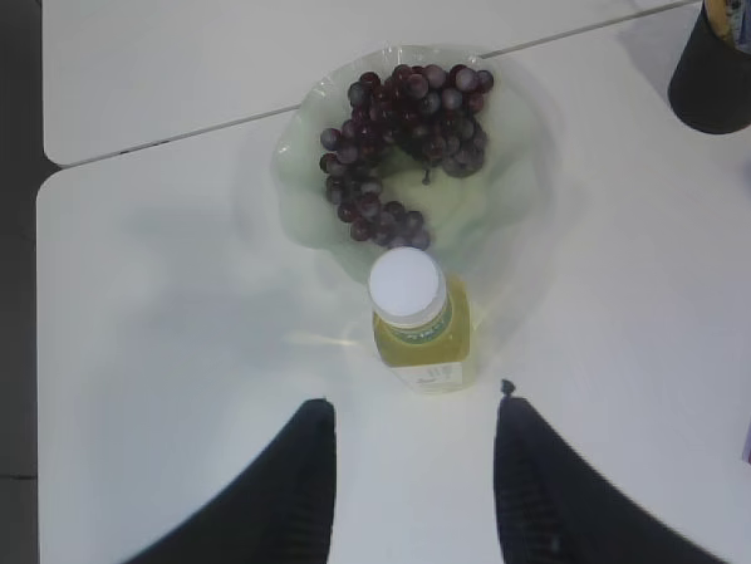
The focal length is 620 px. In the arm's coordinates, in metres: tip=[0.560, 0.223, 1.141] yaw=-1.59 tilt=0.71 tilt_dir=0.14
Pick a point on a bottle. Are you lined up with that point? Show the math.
Bottle: pixel (422, 325)
Going straight down, the gripper lands at: (473, 481)
Error right in the picture: about -0.019 m
Error up in the picture: about 0.076 m
Picture right, in the arm's axes = (cos(yaw), sin(yaw)) = (cos(-1.59), sin(-1.59)) = (-0.019, -1.000)
Picture up, in the arm's axes = (-sin(yaw), cos(yaw)) = (1.000, -0.019)
Move = error right * picture right + error up * picture up = -0.019 * (-0.019, -1.000) + 0.076 * (1.000, -0.019) = (0.076, 0.018) m
New position = tip + move = (0.560, 0.223) + (0.076, 0.018) = (0.636, 0.241) m
Length of the move = sqrt(0.076^2 + 0.018^2) = 0.078 m
Lined up (within 0.02 m)? 0.078 >= 0.02, so no
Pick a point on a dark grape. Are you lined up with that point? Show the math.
Dark grape: pixel (467, 75)
Going straight down, the gripper lands at: (473, 481)
Error right in the picture: about 0.006 m
Error up in the picture: about 0.312 m
Picture right, in the arm's axes = (cos(yaw), sin(yaw)) = (cos(-1.59), sin(-1.59)) = (-0.019, -1.000)
Picture up, in the arm's axes = (-sin(yaw), cos(yaw)) = (1.000, -0.019)
Move = error right * picture right + error up * picture up = 0.006 * (-0.019, -1.000) + 0.312 * (1.000, -0.019) = (0.312, -0.012) m
New position = tip + move = (0.560, 0.223) + (0.312, -0.012) = (0.872, 0.211) m
Length of the move = sqrt(0.312^2 + (-0.012)^2) = 0.312 m
Lined up (within 0.02 m)? 0.312 >= 0.02, so no
